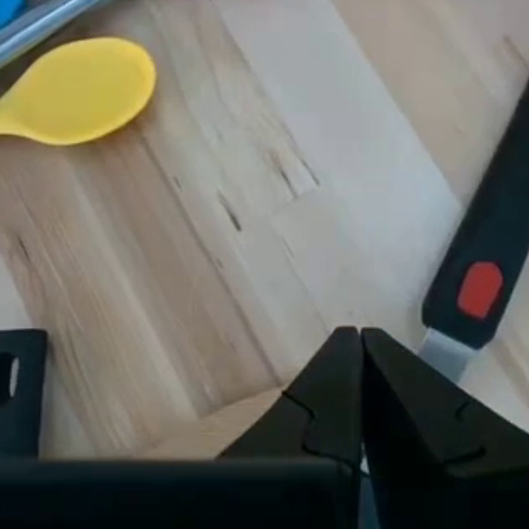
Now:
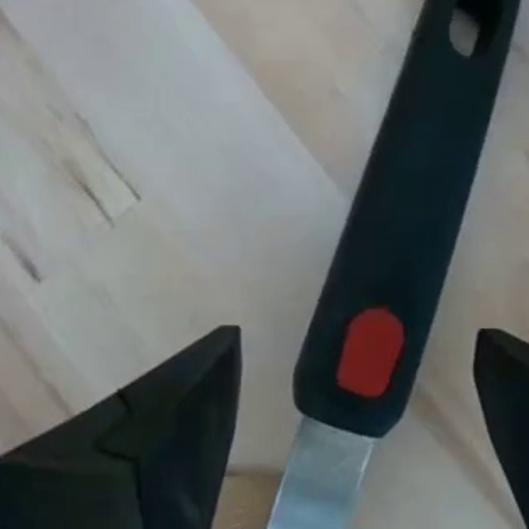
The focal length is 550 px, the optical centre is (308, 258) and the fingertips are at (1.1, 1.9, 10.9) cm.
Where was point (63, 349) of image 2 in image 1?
[249, 278]
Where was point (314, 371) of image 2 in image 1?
[442, 296]
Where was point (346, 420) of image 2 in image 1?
[459, 331]
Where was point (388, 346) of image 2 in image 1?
[491, 286]
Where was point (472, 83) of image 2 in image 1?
out of view
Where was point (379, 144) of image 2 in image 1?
[494, 163]
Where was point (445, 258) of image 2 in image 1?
out of view
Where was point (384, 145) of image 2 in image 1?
[498, 164]
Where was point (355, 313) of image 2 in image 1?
[473, 263]
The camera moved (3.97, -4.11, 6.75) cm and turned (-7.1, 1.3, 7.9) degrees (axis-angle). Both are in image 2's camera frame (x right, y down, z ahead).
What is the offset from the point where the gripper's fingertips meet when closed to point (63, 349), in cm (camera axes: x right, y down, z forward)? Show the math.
Match in image 1: (249, 278)
Lens distortion: small
With the camera's turn undone = (249, 278) rotated by (7.1, -1.3, -7.9) degrees = (235, 219)
Shift in x = 235 − 63 = 172 px
Pixels from centre = 235 − 308 = -73 px
Depth = (focal length × move right − pixels from centre × move ahead) / shift = (550 × 3.97 − (-73) × 6.75) / 172 = (2183.5 − (-492.75)) / 172 = 2676.25 / 172 = 15.6 cm
Right of the camera = (x − centre x) × depth / focal length = (63 − 308) × 15.6 / 550 = -6.9 cm
Down from the camera = (y − centre y) × depth / focal length = (349 − 258) × 15.6 / 550 = 2.6 cm
From the fingertips = (right, down, depth) − fingertips = (-6.9, 2.6, 15.6) − (1.1, 1.9, 10.9) = (-8.0, 0.7, 4.7) cm
If I closed now, would that point be between the fingertips? no
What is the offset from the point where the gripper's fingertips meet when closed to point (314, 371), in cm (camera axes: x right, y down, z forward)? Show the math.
Match in image 1: (442, 296)
Lens distortion: small
With the camera's turn undone = (442, 296) rotated by (7.1, -1.3, -7.9) degrees = (428, 210)
Shift in y = 210 − 371 = -161 px
Pixels from centre = 210 − 258 = -48 px
Depth = (focal length × move down − pixels from centre × move ahead) / shift = (550 × (-4.11) − (-48) × 6.75) / (-161) = (-2260.5 − (-324)) / (-161) = -1936.5 / (-161) = 12.0 cm
Right of the camera = (x − centre x) × depth / focal length = (314 − 308) × 12.0 / 550 = 0.1 cm
Down from the camera = (y − centre y) × depth / focal length = (371 − 258) × 12.0 / 550 = 2.5 cm
From the fingertips = (right, down, depth) − fingertips = (0.1, 2.5, 12.0) − (1.1, 1.9, 10.9) = (-1.0, 0.6, 1.1) cm
If I closed now, would that point be between the fingertips? maybe
